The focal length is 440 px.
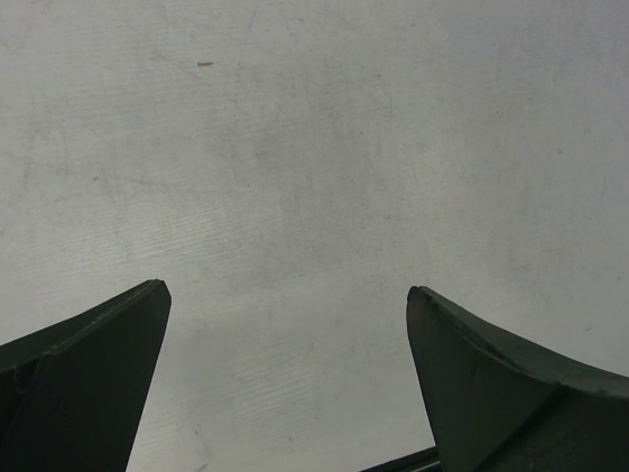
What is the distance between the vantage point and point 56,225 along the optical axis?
0.31 meters

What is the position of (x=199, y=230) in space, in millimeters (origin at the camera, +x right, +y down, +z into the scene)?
(-89, -4, 336)

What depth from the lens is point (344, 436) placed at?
0.35 m

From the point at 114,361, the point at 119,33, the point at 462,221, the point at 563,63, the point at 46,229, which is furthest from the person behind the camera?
the point at 563,63

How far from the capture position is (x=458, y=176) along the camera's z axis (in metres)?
0.39

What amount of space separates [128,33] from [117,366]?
0.31m

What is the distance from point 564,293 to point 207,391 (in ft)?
1.06

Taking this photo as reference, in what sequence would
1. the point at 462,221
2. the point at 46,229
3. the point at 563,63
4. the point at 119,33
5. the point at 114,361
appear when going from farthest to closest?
1. the point at 563,63
2. the point at 462,221
3. the point at 119,33
4. the point at 46,229
5. the point at 114,361

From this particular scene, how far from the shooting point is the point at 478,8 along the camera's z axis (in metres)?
0.41

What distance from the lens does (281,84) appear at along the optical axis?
0.36m

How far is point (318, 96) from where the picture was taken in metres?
0.37

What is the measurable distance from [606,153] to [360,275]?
0.895 ft

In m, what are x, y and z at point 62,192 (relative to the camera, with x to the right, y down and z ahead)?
(-0.185, -0.032, 0.317)

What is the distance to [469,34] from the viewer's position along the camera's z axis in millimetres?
404

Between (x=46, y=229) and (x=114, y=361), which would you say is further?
(x=46, y=229)

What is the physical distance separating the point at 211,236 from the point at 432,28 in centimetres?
26.7

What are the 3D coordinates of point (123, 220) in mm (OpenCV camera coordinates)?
(-142, -12, 324)

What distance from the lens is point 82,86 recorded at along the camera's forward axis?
0.33 meters

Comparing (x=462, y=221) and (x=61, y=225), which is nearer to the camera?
(x=61, y=225)

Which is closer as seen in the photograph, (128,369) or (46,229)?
(128,369)

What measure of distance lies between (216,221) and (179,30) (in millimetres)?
154

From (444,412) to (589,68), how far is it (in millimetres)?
443

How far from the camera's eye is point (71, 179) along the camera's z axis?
0.32 m
